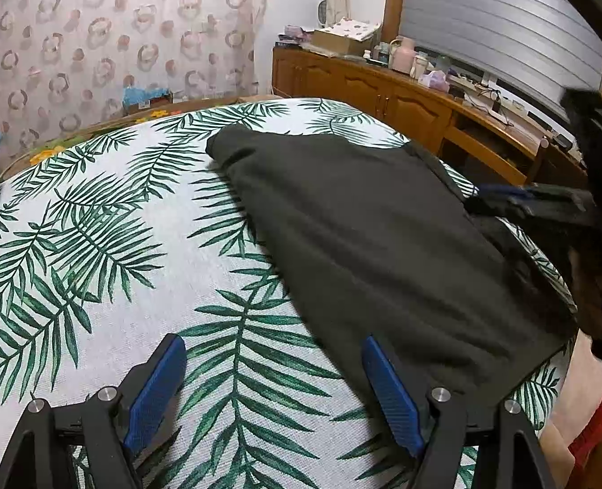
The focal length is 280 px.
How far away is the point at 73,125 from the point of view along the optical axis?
4.000ft

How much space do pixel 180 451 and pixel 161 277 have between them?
0.087m

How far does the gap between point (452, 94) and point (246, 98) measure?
105.3cm

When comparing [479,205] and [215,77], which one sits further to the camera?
[215,77]

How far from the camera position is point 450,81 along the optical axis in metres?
1.164

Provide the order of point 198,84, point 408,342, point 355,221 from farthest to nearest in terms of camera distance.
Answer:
point 198,84 > point 355,221 > point 408,342

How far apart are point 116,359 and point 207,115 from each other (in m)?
0.283

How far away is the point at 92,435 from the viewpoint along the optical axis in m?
0.043

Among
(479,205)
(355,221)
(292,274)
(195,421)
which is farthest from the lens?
(479,205)

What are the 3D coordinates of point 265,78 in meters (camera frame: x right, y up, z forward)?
(-0.228, 1.247, 1.795)

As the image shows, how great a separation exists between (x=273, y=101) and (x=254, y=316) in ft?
1.065

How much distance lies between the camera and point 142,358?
99 millimetres

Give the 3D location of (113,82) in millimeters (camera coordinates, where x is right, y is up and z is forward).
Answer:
(-1142, 1077, 1235)

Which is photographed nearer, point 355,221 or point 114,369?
point 114,369

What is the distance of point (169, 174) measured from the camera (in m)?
0.201

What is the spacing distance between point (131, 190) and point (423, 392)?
0.724 ft

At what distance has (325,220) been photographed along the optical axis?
0.158m

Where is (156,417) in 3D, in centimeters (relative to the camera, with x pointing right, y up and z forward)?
(-4.6, -5.6, 6.8)

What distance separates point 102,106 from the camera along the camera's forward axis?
1.286 metres

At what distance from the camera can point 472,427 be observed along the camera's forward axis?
57mm

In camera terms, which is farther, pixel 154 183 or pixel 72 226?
pixel 154 183

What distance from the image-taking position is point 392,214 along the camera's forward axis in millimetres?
178

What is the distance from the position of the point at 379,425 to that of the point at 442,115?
1273 mm
